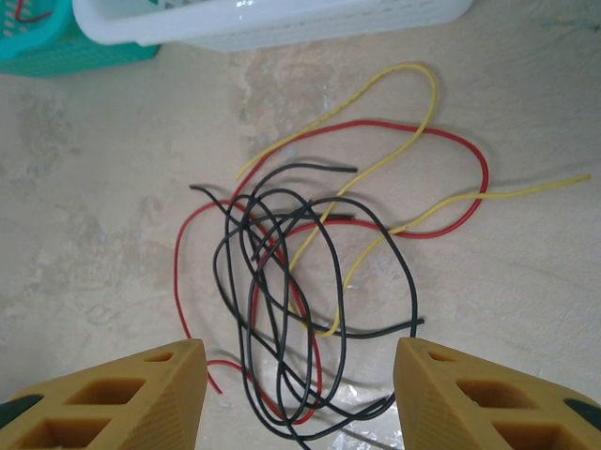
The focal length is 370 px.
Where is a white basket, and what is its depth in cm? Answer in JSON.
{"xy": [223, 25], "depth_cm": 18.2}
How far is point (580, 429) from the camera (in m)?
0.055
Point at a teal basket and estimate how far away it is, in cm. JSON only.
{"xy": [49, 47], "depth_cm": 26.9}
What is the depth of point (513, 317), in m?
0.209
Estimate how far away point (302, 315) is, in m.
0.265
